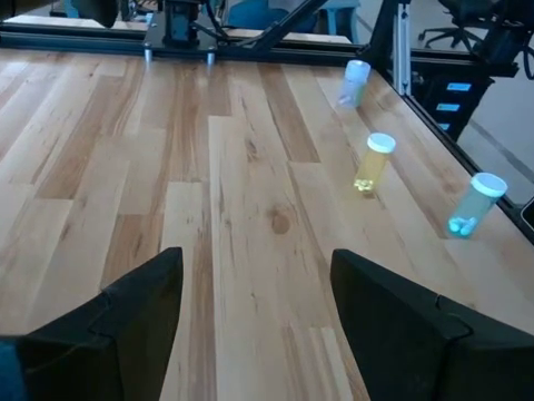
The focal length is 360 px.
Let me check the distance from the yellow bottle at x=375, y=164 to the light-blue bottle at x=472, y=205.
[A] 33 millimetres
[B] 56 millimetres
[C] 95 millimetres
[C]
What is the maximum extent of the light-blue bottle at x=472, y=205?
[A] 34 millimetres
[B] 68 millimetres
[B]
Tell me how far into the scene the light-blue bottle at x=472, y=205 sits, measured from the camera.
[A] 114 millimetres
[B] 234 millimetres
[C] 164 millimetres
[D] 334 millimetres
[D]
